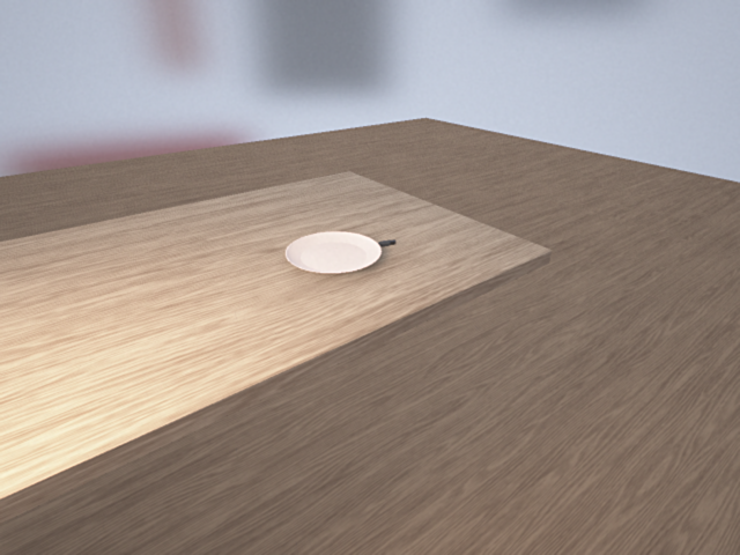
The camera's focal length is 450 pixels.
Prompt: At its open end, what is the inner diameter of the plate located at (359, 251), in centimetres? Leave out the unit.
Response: 15.9

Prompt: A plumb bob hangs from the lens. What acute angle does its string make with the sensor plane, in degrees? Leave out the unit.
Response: 29

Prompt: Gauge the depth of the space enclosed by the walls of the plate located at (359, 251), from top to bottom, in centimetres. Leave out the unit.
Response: 1.0

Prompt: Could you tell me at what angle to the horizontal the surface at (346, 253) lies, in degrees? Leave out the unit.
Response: 0

